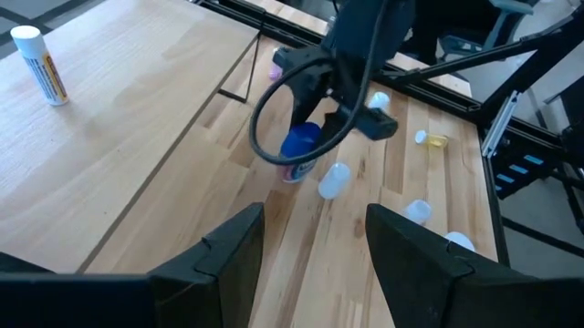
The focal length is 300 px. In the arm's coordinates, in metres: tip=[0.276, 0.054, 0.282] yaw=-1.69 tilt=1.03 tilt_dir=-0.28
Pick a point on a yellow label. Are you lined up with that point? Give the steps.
Yellow label: pixel (53, 80)
Where the gripper would land if it went straight down: (258, 309)
Gap right in the image ~ -0.206 m
Gap up in the image ~ 0.171 m
Image right, in the arm's axes = (cos(yaw), sin(yaw)) = (cos(-1.69), sin(-1.69)) = (-0.119, -0.993)
Image up, in the arm's axes = (-sin(yaw), cos(yaw)) = (0.993, -0.119)
Move = gap right * image right + gap up * image up = -0.206 * (-0.119, -0.993) + 0.171 * (0.993, -0.119) = (0.194, 0.184) m
Target = tip + move = (0.276, 0.054) + (0.194, 0.184) = (0.470, 0.238) m
Distance to move = sqrt(0.194**2 + 0.184**2) = 0.267 m
Lined up (within 0.02 m)? 0.267 >= 0.02, so no
